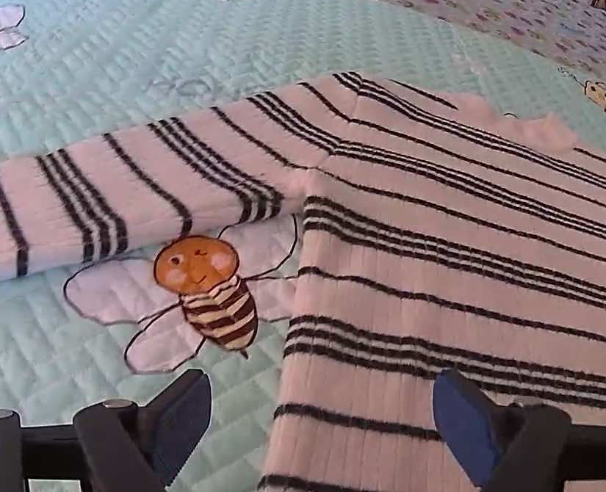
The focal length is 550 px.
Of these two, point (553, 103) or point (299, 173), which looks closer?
point (299, 173)

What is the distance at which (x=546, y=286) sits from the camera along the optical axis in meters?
0.335

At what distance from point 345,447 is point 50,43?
1.431 ft

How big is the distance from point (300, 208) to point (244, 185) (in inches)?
1.51

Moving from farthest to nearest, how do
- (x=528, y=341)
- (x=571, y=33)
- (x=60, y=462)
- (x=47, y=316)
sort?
(x=571, y=33) → (x=528, y=341) → (x=47, y=316) → (x=60, y=462)

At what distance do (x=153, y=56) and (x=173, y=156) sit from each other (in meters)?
0.170

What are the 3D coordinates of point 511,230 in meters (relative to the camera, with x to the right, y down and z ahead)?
(0.149, -0.011, 0.372)

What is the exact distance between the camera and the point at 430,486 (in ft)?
0.708

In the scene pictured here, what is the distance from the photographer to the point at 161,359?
247 mm

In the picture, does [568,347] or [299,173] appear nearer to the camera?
[568,347]

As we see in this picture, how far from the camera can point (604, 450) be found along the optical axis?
0.082m

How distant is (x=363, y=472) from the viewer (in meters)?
0.216

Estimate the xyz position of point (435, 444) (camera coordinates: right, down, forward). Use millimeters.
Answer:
(60, 91, 233)

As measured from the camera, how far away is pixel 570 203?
0.426 m

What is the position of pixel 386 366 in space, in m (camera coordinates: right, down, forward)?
(0.041, 0.058, 0.260)

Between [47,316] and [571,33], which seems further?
[571,33]

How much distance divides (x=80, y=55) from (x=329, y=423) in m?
0.389

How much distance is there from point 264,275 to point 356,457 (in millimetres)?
120

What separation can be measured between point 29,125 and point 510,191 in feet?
1.213

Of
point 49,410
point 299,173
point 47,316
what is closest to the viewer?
point 49,410

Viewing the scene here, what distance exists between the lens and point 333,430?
22.7 cm

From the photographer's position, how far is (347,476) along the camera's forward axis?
213mm

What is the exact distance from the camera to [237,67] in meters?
0.482
